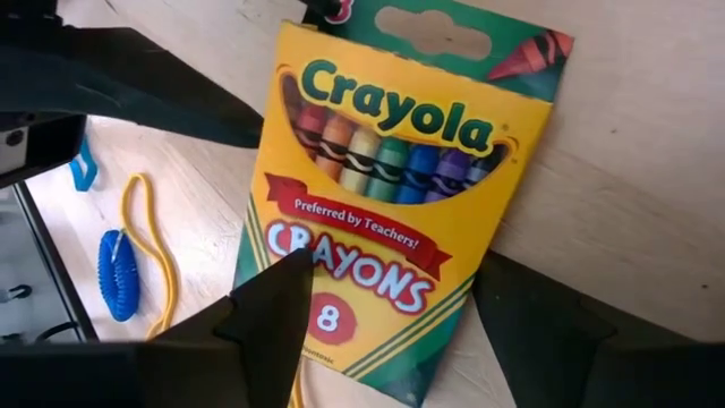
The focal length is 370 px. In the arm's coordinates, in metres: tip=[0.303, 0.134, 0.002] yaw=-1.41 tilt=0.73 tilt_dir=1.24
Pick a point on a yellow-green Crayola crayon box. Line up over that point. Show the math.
Yellow-green Crayola crayon box: at (401, 134)
Where the gripper would land: (396, 264)
Error right in the image ≈ 0.009 m
Error up in the image ≈ 0.036 m
Image right, in the arm's axes = (cos(yaw), sin(yaw)) = (cos(-1.41), sin(-1.41)) = (0.160, -0.987)
Image up, in the arm's axes = (-sin(yaw), cos(yaw)) = (0.987, 0.160)
Move = error right * image right + error up * image up = 0.009 * (0.160, -0.987) + 0.036 * (0.987, 0.160) = (0.037, -0.003) m
Goal = tip + move = (0.303, 0.134) + (0.037, -0.003) = (0.340, 0.131) m
Distance to move = sqrt(0.037^2 + (-0.003)^2) = 0.037 m
Lined up before moving (within 0.02 m)? 0.037 >= 0.02, so no
